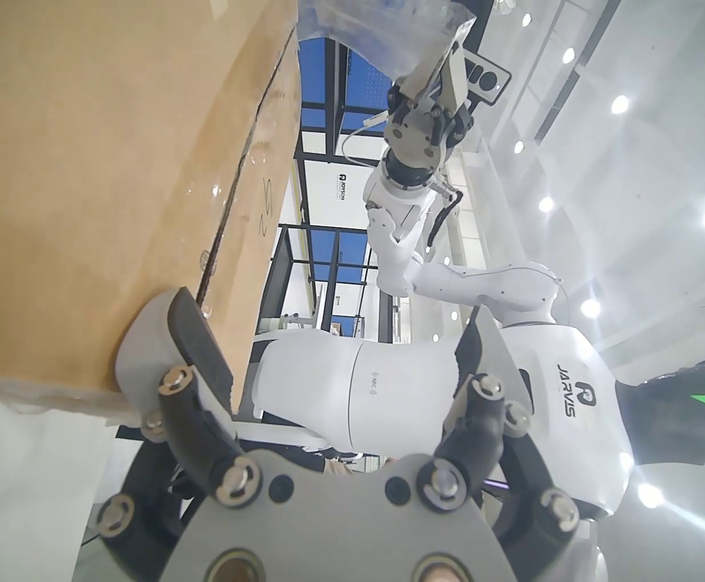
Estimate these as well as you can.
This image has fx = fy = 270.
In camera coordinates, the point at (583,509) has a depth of 34 cm.
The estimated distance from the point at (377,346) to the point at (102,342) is 50 cm.
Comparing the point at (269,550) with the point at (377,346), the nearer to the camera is the point at (269,550).
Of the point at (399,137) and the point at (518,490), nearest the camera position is the point at (518,490).
